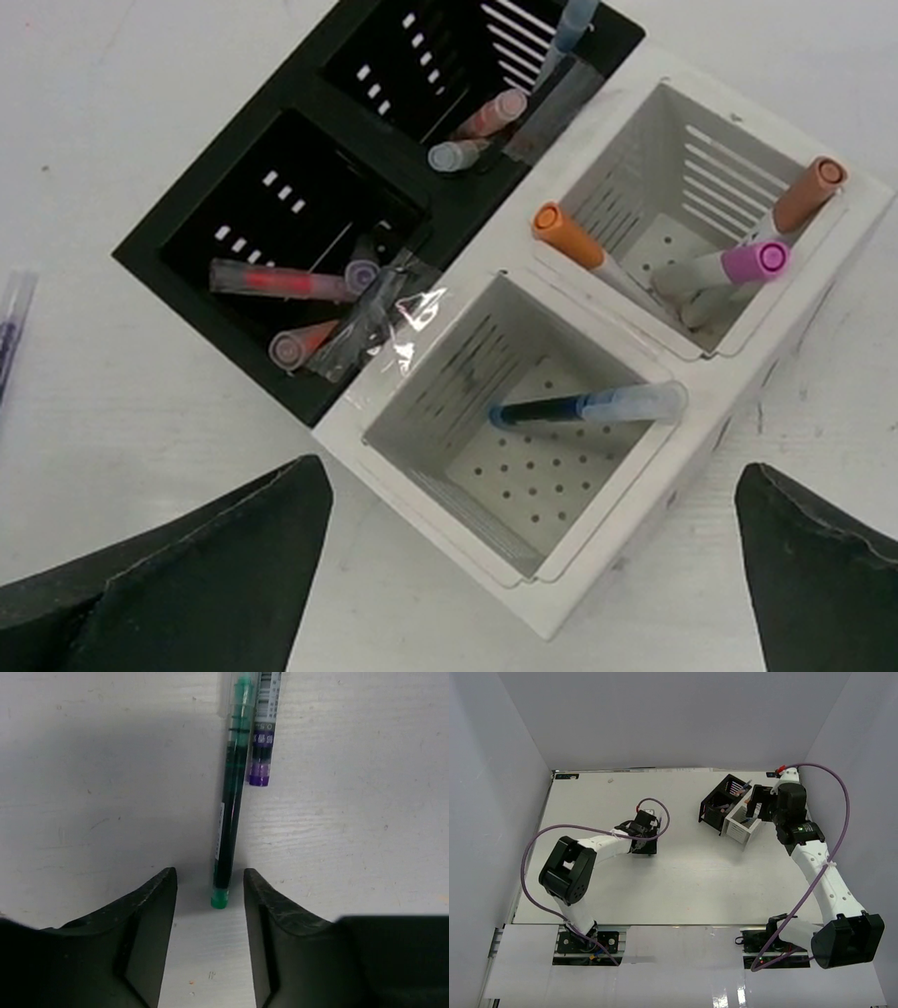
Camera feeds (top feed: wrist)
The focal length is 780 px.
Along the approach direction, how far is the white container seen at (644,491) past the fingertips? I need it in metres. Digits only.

0.050

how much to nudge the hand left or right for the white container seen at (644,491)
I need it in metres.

right by 0.032

